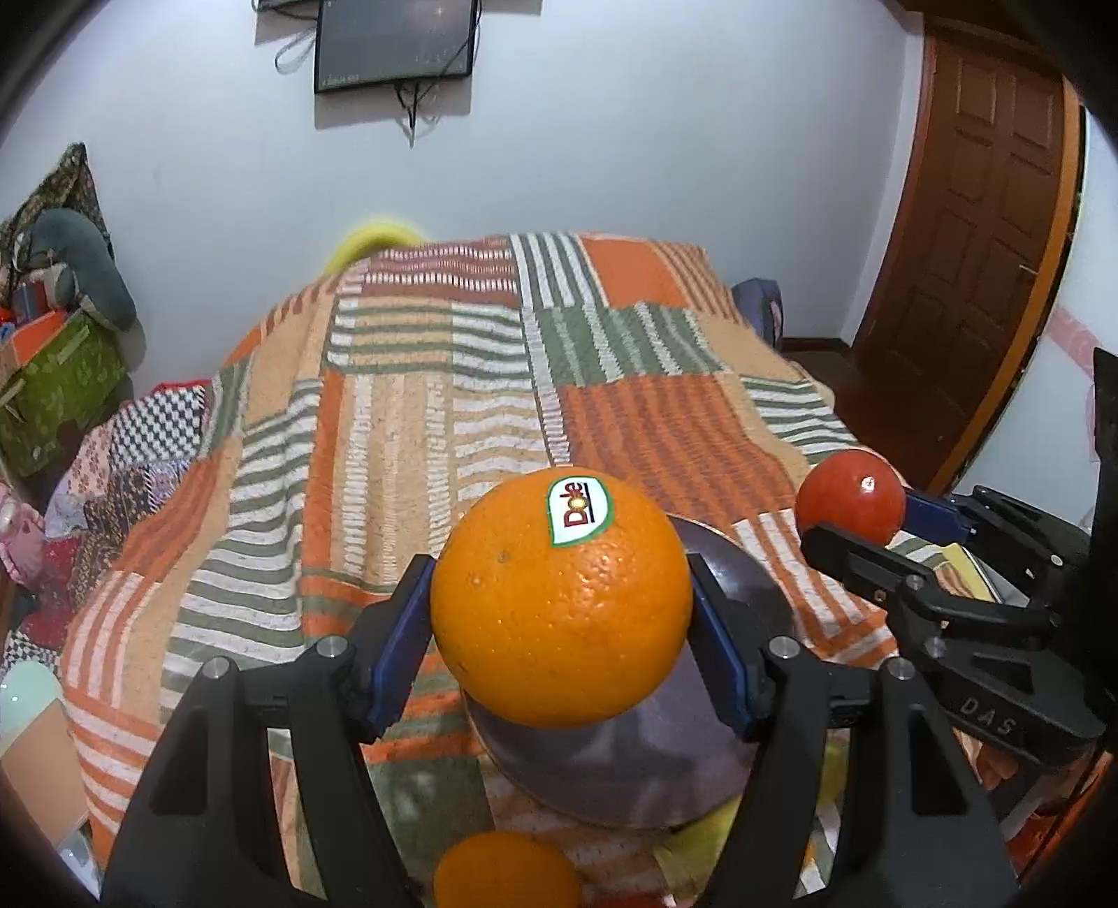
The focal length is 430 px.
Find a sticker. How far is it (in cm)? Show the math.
Position in the image: (580, 508)
Endpoints: (548, 513), (612, 504)
Span in pixels = sqrt((612 - 548)^2 + (513 - 504)^2) = 65 px
True span: about 1.4 cm
Distance from the camera = focal length * true span / span in pixels = 430 * 1.4 / 65 = 9.3 cm
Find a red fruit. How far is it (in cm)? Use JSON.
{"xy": [852, 489], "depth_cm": 12.5}
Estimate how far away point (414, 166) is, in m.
0.904
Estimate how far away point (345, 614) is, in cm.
21.5
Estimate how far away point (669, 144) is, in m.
1.040
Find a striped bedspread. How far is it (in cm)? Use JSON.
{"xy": [420, 376], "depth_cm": 35.9}
